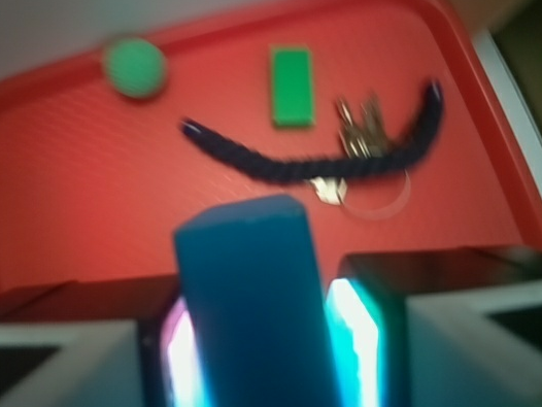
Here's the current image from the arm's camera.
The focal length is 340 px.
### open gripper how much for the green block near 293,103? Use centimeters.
approx. 3.0 cm

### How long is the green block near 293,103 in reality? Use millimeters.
approx. 61 mm

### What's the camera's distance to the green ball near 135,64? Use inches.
approx. 9.3 in

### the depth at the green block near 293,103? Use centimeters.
approx. 25.2 cm

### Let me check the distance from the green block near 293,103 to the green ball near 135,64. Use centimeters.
approx. 11.6 cm

